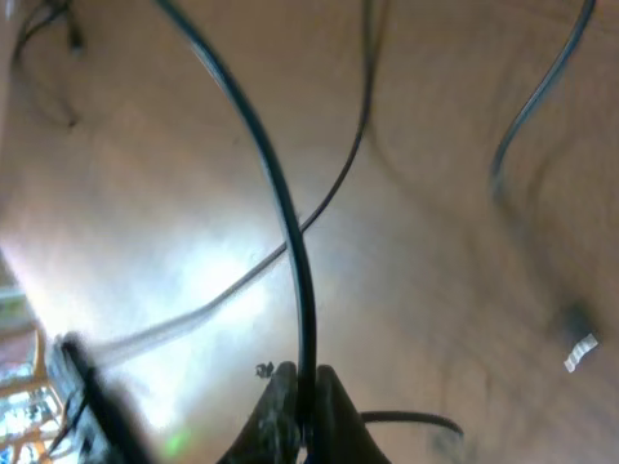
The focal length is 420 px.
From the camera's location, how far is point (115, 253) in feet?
1.519

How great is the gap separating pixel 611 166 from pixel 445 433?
162mm

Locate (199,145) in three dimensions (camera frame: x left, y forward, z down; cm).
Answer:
(9.5, 36.1, -7.5)

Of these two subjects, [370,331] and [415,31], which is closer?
[415,31]

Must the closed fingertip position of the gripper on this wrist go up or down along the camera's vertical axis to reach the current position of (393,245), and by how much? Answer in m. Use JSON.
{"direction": "up", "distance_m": 0.027}

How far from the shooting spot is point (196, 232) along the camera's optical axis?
1.211 ft

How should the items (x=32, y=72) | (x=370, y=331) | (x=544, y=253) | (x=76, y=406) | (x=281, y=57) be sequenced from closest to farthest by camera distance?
(x=544, y=253)
(x=370, y=331)
(x=281, y=57)
(x=76, y=406)
(x=32, y=72)

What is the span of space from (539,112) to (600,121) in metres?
0.025

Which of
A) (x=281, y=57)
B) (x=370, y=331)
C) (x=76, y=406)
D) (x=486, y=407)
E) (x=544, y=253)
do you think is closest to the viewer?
(x=544, y=253)

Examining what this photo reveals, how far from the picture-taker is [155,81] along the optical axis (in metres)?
0.400

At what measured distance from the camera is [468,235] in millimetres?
222

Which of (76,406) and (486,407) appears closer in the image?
(486,407)

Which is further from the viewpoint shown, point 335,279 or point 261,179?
point 261,179

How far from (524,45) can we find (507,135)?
43mm

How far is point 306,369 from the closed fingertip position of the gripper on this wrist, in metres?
0.011

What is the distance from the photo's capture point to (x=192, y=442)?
15.24 inches

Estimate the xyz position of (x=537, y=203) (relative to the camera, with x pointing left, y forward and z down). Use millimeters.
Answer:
(-110, 201, -14)

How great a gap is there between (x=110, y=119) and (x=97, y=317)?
0.232 m

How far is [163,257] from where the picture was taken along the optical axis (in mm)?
403

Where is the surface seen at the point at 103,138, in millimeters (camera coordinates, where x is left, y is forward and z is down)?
(231, 469, -105)

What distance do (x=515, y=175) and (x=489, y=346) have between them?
0.089 meters

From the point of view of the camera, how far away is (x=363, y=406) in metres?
0.268

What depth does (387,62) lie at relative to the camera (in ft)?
0.811

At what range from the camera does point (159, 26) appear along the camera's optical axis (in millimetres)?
391

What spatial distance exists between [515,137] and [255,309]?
0.216 m

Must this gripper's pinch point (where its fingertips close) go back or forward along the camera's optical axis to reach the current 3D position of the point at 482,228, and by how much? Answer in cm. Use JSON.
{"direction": "forward", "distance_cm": 12.2}

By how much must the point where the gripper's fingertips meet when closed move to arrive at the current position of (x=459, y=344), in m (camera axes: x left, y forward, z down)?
(-0.082, 0.133, 0.027)
